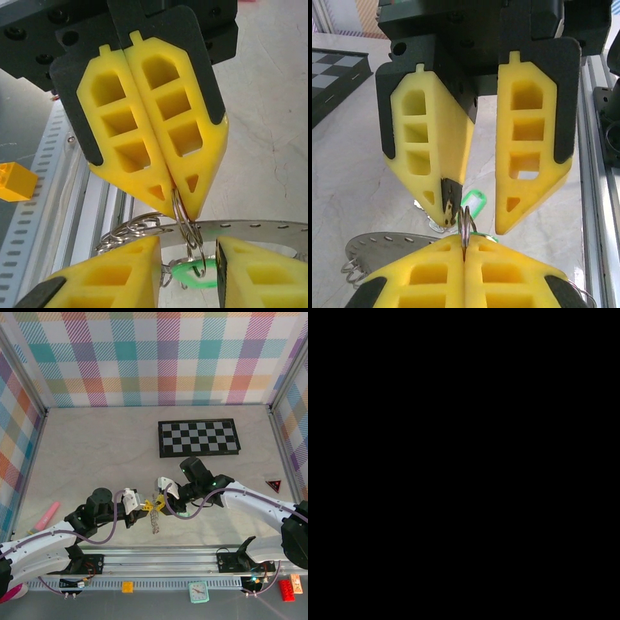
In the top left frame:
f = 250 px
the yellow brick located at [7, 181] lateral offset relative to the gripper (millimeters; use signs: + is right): -192
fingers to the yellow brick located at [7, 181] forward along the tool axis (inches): 6.3
